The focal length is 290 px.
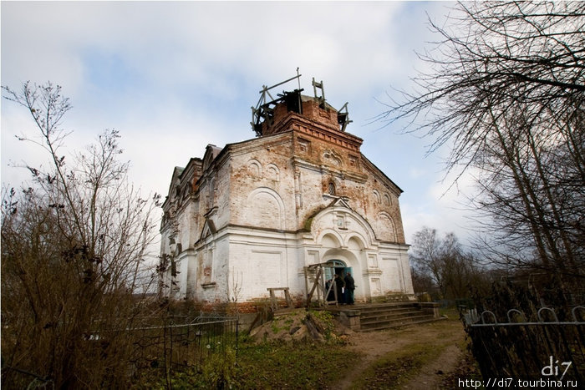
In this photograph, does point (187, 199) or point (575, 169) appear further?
point (187, 199)

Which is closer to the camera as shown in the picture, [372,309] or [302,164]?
[372,309]

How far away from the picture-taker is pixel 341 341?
9.36 meters

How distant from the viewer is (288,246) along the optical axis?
14047 mm

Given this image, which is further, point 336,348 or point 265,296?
point 265,296

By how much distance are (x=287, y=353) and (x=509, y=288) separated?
235 inches

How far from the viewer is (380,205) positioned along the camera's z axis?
755 inches

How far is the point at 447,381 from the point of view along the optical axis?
573 cm

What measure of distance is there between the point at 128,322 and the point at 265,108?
17.6 m

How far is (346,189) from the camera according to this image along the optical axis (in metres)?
17.5

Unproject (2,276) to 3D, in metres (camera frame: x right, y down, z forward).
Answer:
(-3.16, 0.89, 3.14)

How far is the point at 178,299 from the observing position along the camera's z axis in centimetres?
1722

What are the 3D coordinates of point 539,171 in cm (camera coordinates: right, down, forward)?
(356, -34, 415)

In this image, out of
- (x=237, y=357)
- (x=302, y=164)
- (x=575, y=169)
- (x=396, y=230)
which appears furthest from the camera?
(x=396, y=230)

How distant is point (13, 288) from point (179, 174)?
2036 centimetres

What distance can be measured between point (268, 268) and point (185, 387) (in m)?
8.16

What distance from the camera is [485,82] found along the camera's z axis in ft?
9.97

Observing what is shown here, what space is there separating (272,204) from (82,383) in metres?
11.3

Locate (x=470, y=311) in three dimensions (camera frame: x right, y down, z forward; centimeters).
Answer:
(271, 178, 438)

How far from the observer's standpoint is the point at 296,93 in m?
18.9

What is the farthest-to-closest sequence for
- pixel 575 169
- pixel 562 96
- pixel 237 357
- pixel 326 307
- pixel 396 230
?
pixel 396 230 > pixel 326 307 > pixel 237 357 > pixel 575 169 > pixel 562 96

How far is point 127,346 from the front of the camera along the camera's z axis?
3.86 meters

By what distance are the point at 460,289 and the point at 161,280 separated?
96.2ft
